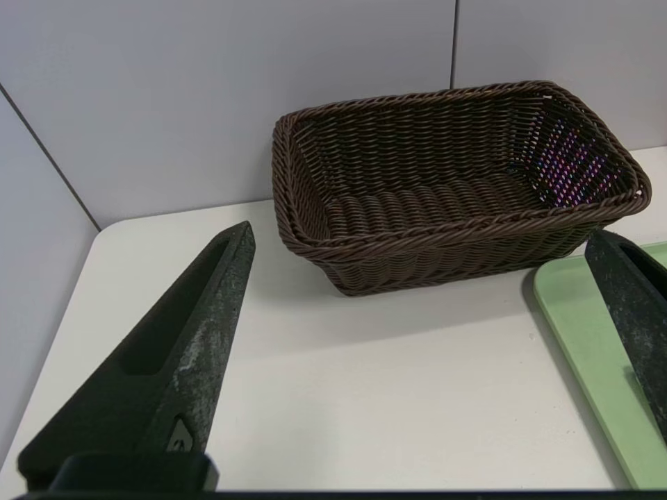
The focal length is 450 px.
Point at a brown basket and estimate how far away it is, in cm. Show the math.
Location: (454, 256)
Opposite edges: (275, 210), (633, 156)
Apparent size = sqrt((633 - 275)**2 + (210 - 156)**2) = 362 px
True size ~ 29.9 cm
Distance from the camera = focal length * true size / apparent size = 450 * 29.9 / 362 = 37.2 cm
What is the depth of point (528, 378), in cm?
34.8
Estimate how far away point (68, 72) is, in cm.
38.3
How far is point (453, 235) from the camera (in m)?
0.32
